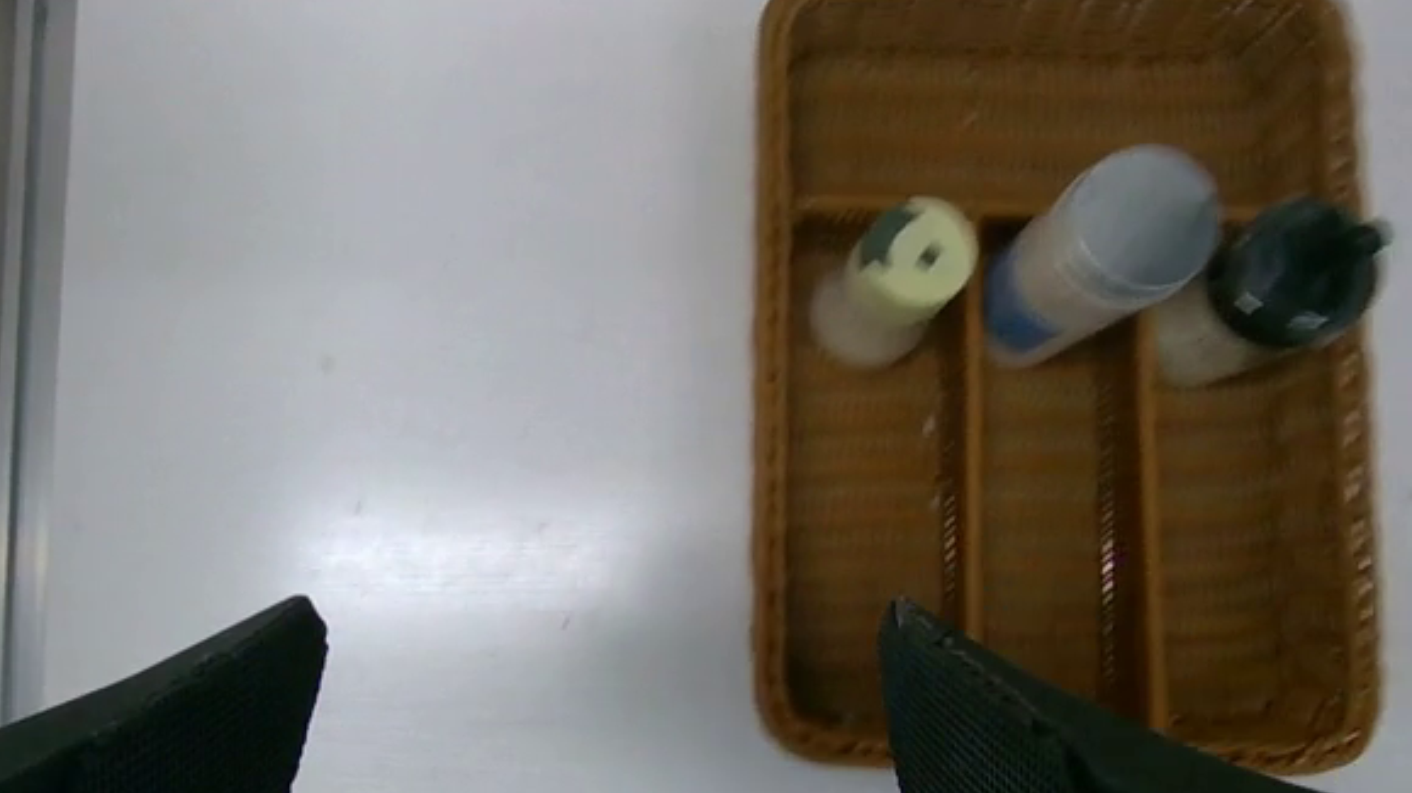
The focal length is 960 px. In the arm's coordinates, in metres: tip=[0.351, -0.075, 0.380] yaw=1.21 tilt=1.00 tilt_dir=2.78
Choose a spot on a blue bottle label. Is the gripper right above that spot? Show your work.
Blue bottle label: at (1013, 324)
Where the gripper would land: (626, 613)
Offset right in the picture ≈ 0.184 m
Offset up in the picture ≈ 0.137 m
Picture right, in the arm's axes = (cos(yaw), sin(yaw)) = (cos(1.21), sin(1.21)) = (0.353, 0.936)
Picture up, in the arm's axes = (-sin(yaw), cos(yaw)) = (-0.936, 0.353)
Move = offset right × picture right + offset up × picture up = 0.184 × (0.353, 0.936) + 0.137 × (-0.936, 0.353) = (-0.063, 0.221) m
Goal = tip + move = (0.351, -0.075) + (-0.063, 0.221) = (0.288, 0.146) m
Distance to move = √((-0.063)² + 0.221²) = 0.230 m
Lined up (within 0.02 m)? 0.230 ≥ 0.02, so no
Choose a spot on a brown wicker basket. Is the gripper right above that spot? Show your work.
Brown wicker basket: at (1145, 541)
Where the gripper would land: (626, 613)
Offset right in the picture ≈ 0.250 m
Offset up in the picture ≈ 0.035 m
Picture right, in the arm's axes = (cos(yaw), sin(yaw)) = (cos(1.21), sin(1.21)) = (0.353, 0.936)
Picture up, in the arm's axes = (-sin(yaw), cos(yaw)) = (-0.936, 0.353)
Move = offset right × picture right + offset up × picture up = 0.250 × (0.353, 0.936) + 0.035 × (-0.936, 0.353) = (0.055, 0.246) m
Goal = tip + move = (0.351, -0.075) + (0.055, 0.246) = (0.406, 0.171) m
Distance to move = √(0.055² + 0.246²) = 0.252 m
Lined up (within 0.02 m)? 0.252 ≥ 0.02, so no
